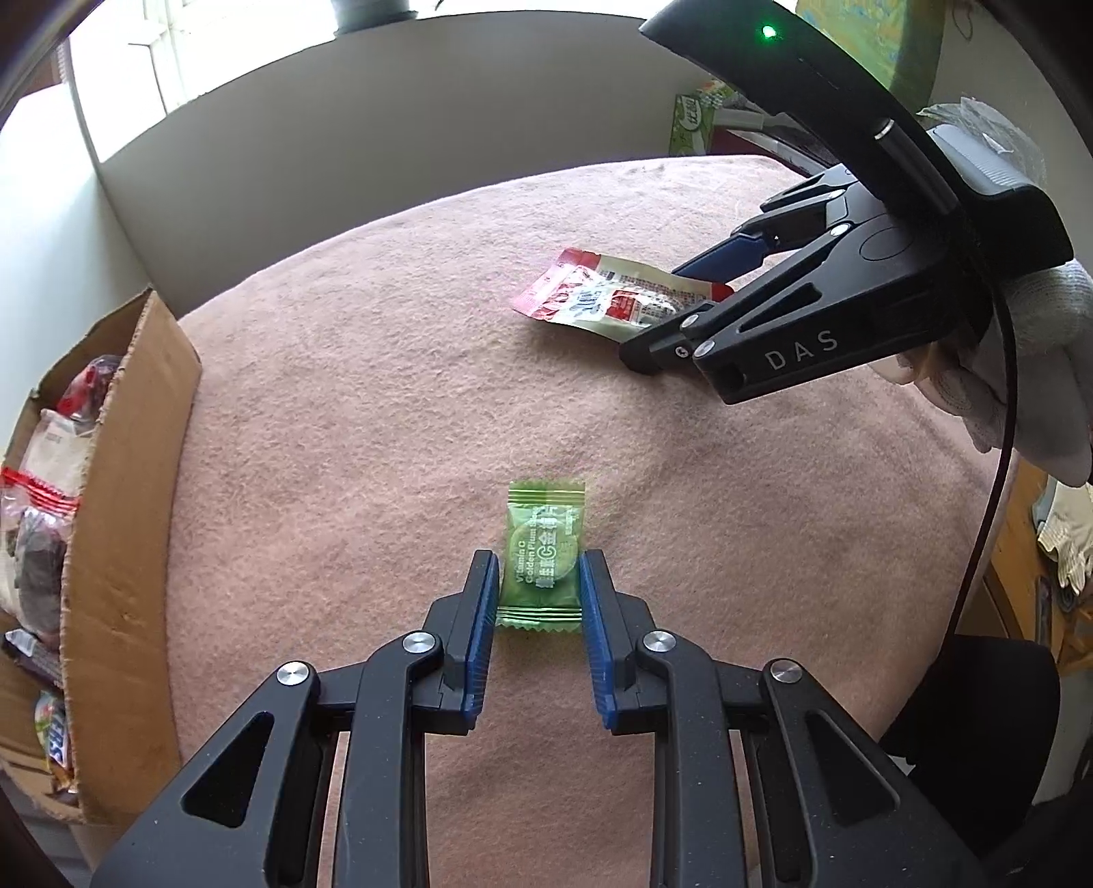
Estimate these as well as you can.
For my lab report, what is the width of the small green candy packet? 2.1 cm or so.
In this picture, how far from the camera is the small green candy packet? About 12.6 cm from the camera.
